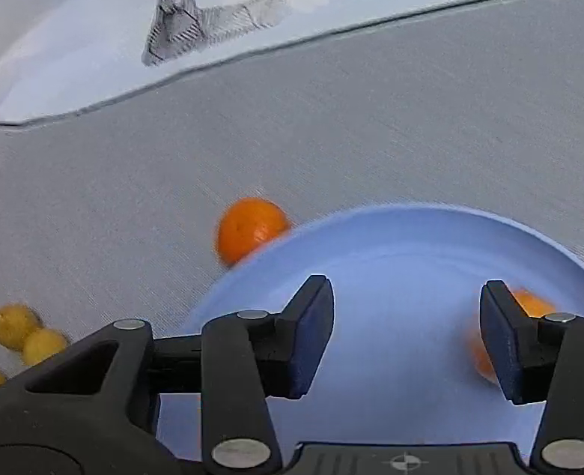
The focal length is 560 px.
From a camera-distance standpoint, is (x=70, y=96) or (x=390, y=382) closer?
(x=390, y=382)

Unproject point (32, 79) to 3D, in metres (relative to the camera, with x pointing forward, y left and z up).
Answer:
(0.439, 0.233, 0.127)

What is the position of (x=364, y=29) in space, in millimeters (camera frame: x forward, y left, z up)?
(358, -46, 140)

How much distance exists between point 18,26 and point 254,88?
0.309m

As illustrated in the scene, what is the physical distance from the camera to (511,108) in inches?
11.12

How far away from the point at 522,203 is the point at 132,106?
0.276m

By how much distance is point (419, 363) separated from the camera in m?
0.223

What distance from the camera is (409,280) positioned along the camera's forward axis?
0.242 meters

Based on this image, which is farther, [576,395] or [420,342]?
[420,342]

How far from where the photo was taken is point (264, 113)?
13.40 inches

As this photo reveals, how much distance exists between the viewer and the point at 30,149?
0.394 metres

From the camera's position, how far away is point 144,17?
17.79 inches

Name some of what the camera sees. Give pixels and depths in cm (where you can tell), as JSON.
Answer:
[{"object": "pale blue plate", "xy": [413, 250], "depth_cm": 24.4}, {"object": "larger orange", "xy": [250, 229], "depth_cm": 26.8}, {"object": "small orange fruit", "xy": [529, 306]}]

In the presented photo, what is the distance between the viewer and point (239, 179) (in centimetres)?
31.8

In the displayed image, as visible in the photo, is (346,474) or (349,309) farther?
(349,309)

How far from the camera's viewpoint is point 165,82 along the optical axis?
0.393 metres

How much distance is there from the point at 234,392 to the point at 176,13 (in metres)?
0.430

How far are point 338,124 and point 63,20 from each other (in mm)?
330
